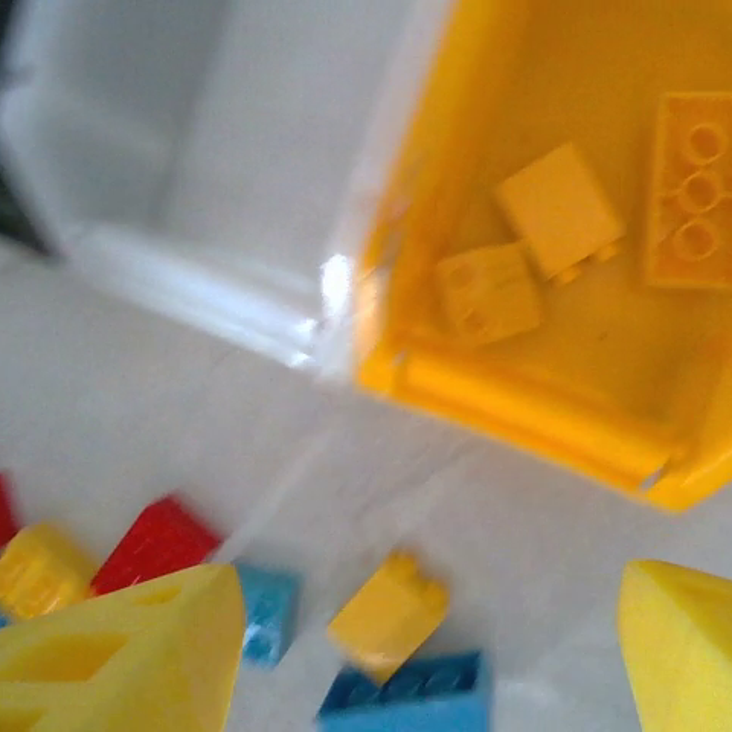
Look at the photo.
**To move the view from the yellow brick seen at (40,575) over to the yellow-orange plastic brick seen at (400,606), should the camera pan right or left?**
right

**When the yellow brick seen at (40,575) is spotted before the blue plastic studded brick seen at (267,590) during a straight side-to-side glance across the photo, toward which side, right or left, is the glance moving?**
right

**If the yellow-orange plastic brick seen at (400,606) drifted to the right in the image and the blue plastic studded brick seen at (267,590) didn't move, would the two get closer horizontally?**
no

